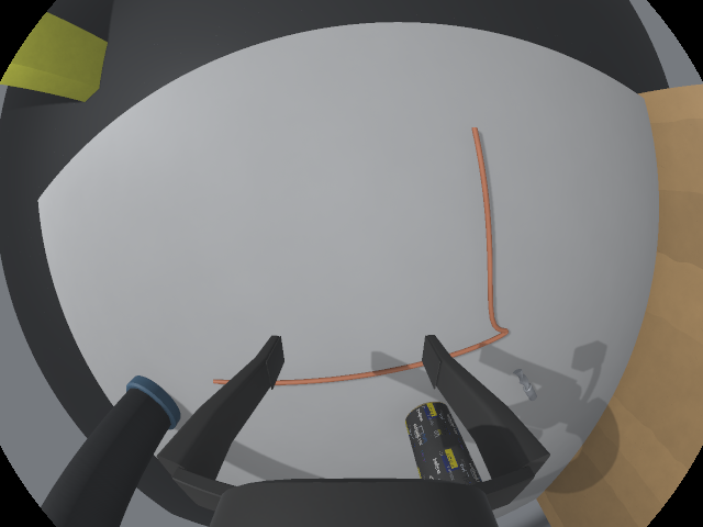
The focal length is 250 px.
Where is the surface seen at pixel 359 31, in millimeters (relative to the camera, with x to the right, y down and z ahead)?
(7, -197, 143)

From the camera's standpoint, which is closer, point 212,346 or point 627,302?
point 212,346

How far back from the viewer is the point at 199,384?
223 mm

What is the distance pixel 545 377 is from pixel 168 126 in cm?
53.1

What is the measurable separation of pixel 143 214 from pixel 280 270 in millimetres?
153

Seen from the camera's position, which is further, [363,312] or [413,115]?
[363,312]

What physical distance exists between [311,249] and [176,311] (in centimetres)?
15.5

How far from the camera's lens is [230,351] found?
211 millimetres

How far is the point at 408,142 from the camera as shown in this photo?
17.1 centimetres

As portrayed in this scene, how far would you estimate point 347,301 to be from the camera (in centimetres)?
20.1

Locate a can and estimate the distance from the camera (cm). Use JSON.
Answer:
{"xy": [439, 445], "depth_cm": 17.5}

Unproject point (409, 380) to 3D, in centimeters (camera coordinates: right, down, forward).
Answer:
(5.9, 11.9, 22.6)

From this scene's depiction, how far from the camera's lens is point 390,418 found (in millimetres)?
241

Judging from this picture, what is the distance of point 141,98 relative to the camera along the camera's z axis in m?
0.648

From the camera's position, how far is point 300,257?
191mm

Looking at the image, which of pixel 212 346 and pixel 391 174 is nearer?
pixel 391 174

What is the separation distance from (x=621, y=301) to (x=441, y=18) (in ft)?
3.895

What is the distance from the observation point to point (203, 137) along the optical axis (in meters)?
0.161
